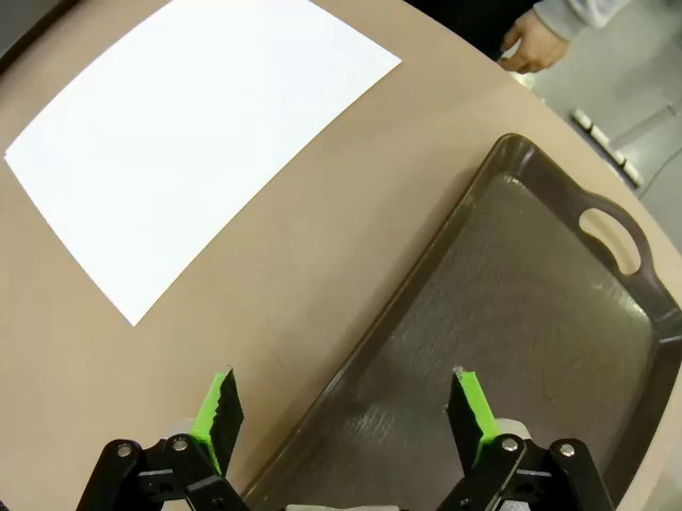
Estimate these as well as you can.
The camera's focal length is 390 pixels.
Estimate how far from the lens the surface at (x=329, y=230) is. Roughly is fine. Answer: Around 26 centimetres
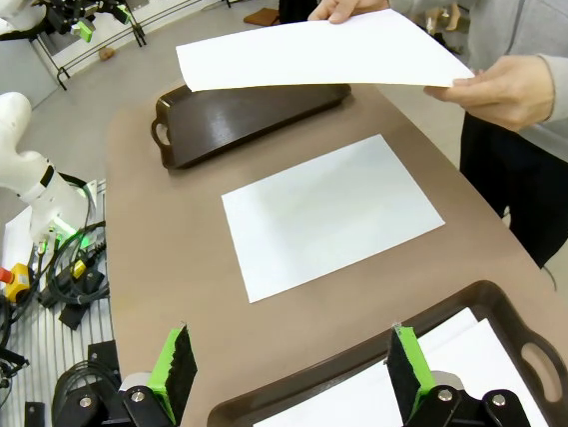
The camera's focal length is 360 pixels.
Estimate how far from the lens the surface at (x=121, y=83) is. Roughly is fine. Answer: Around 308 centimetres
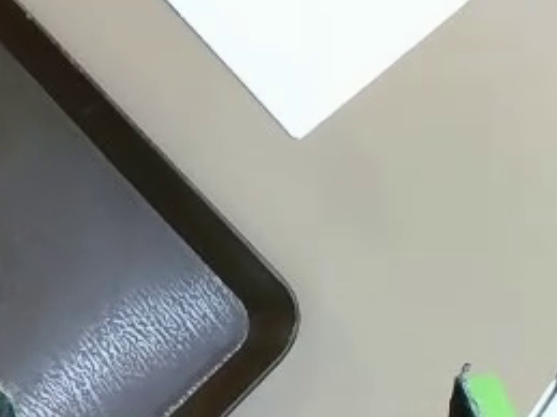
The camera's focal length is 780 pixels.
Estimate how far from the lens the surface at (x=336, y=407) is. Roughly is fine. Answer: Around 46 centimetres
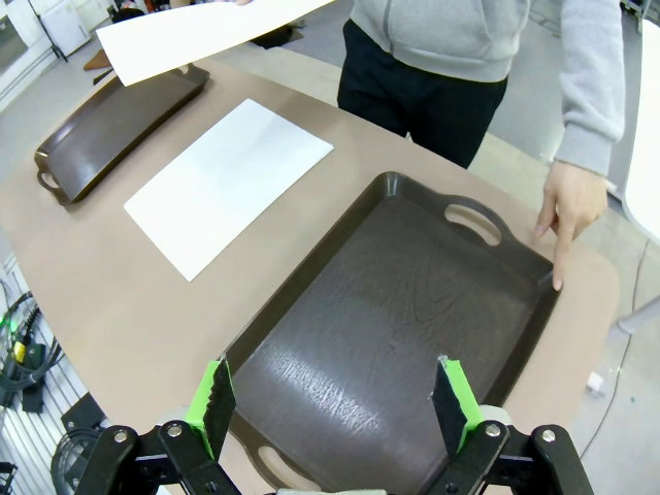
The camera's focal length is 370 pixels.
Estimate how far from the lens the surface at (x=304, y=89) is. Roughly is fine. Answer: Around 191 centimetres
